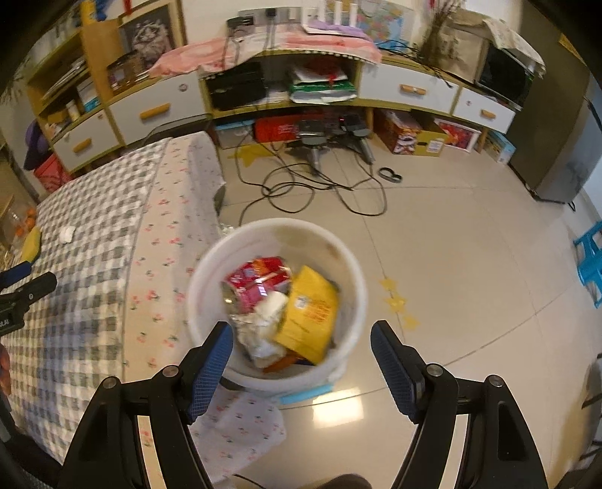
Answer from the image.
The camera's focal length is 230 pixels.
Q: need width of the yellow wrapper
(A) 12 cm
(B) 6 cm
A: (B) 6 cm
Q: Range to the white bin?
(A) 14 cm
(B) 103 cm
(C) 54 cm
(D) 28 cm
A: (D) 28 cm
